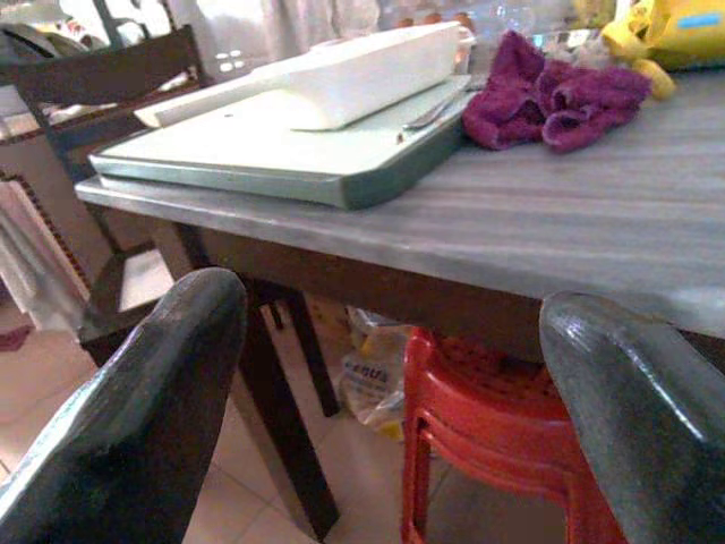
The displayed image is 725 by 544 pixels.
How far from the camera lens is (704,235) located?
0.631 ft

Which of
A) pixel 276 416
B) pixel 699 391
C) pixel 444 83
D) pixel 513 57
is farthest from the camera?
pixel 276 416

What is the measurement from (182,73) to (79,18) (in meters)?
0.495

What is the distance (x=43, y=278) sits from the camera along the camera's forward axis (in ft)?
3.754

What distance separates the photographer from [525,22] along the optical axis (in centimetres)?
67.0

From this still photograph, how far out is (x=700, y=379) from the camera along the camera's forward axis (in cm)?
6.3

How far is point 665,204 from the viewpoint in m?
0.219

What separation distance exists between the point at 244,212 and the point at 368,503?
2.421 feet

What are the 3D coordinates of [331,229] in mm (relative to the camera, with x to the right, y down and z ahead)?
(-22, -24, 262)

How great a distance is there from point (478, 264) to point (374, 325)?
0.672m

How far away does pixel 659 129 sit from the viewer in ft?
0.987

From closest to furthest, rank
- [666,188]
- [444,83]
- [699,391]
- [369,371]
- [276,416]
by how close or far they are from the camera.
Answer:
[699,391], [666,188], [444,83], [276,416], [369,371]

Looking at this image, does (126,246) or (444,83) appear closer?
(444,83)

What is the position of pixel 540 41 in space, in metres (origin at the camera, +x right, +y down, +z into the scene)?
(0.203, -0.274, 0.542)

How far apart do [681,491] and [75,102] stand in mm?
1137

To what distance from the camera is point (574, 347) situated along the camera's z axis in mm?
85

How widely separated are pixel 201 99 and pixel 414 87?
7.50 inches

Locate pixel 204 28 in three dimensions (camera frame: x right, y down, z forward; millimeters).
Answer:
(-425, -626, 1170)

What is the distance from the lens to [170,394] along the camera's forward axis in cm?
6.4

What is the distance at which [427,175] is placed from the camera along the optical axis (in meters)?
0.303

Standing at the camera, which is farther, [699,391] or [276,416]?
[276,416]

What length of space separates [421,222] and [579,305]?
0.165 m

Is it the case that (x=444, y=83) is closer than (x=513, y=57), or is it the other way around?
(x=513, y=57)
